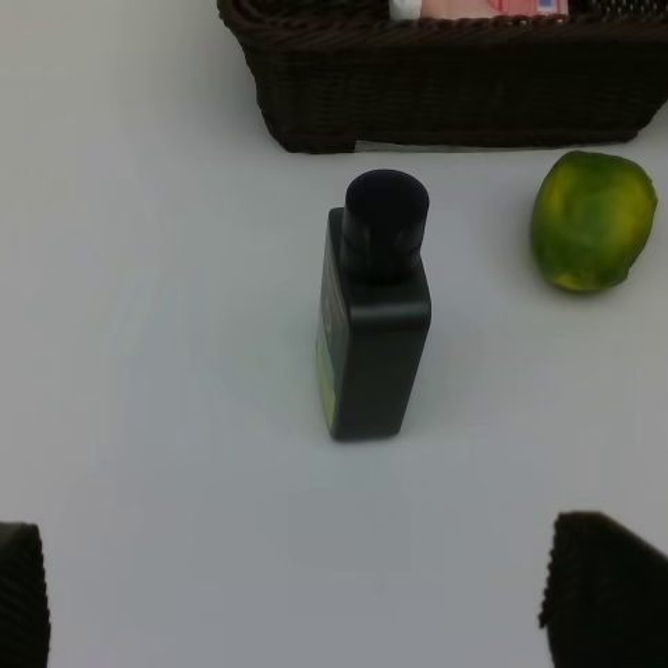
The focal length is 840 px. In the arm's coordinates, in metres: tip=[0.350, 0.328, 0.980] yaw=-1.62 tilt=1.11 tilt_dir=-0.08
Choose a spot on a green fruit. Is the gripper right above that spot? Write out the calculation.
Green fruit: at (594, 205)
Where the gripper would land: below the image
Error right in the image ≈ 0.174 m
Error up in the image ≈ 0.275 m
Image right, in the arm's axes = (cos(yaw), sin(yaw)) = (cos(-1.62), sin(-1.62)) = (-0.049, -0.999)
Image up, in the arm's axes = (-sin(yaw), cos(yaw)) = (0.999, -0.049)
Move = error right × image right + error up × image up = 0.174 × (-0.049, -0.999) + 0.275 × (0.999, -0.049) = (0.266, -0.187) m
Goal = tip + move = (0.350, 0.328) + (0.266, -0.187) = (0.616, 0.141) m
Distance to move = √(0.266² + (-0.187)²) = 0.325 m
Lined up (within 0.02 m)? 0.325 ≥ 0.02, so no
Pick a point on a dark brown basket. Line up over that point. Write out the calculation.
Dark brown basket: at (344, 75)
Where the gripper would land: below the image
Error right in the image ≈ 0.048 m
Error up in the image ≈ 0.358 m
Image right, in the arm's axes = (cos(yaw), sin(yaw)) = (cos(-1.62), sin(-1.62)) = (-0.049, -0.999)
Image up, in the arm's axes = (-sin(yaw), cos(yaw)) = (0.999, -0.049)
Move = error right × image right + error up × image up = 0.048 × (-0.049, -0.999) + 0.358 × (0.999, -0.049) = (0.355, -0.065) m
Goal = tip + move = (0.350, 0.328) + (0.355, -0.065) = (0.705, 0.263) m
Distance to move = √(0.355² + (-0.065)²) = 0.361 m
Lined up before moving (within 0.02 m)? 0.361 ≥ 0.02, so no
